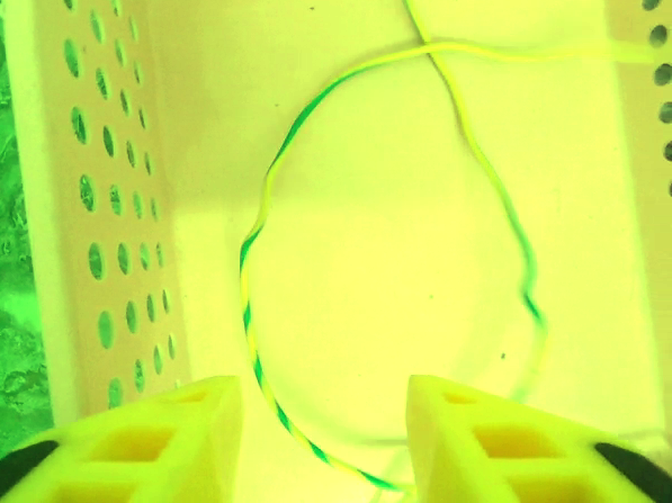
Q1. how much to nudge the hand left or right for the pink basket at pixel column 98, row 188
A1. Left by 2.0 inches.

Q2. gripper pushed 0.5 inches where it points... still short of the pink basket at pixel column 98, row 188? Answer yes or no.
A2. Yes.

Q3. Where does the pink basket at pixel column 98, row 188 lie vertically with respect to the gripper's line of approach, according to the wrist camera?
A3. Up by 1.5 inches.

